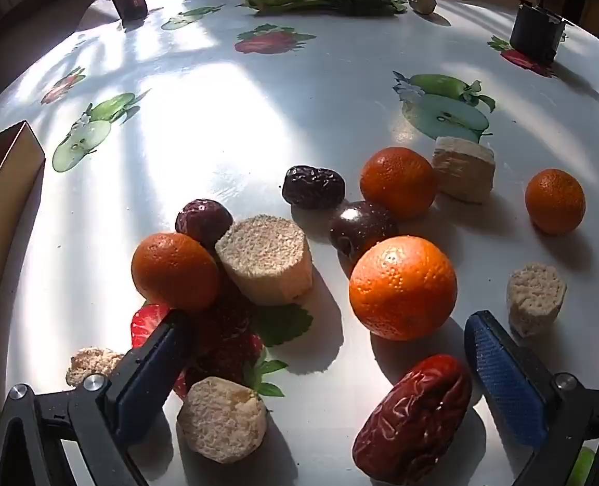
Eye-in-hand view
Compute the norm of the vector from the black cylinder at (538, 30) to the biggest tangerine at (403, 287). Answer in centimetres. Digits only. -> 33.8
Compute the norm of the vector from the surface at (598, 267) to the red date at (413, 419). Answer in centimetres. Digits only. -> 13.1
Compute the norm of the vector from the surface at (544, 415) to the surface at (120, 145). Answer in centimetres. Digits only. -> 24.8
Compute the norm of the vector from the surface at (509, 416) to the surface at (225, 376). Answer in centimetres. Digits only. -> 9.4
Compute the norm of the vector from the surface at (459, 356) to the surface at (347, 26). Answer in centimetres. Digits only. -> 30.9
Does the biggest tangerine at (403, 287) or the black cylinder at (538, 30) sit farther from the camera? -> black cylinder
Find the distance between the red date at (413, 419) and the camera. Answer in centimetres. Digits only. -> 7.5
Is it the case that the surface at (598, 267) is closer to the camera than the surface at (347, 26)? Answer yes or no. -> Yes.
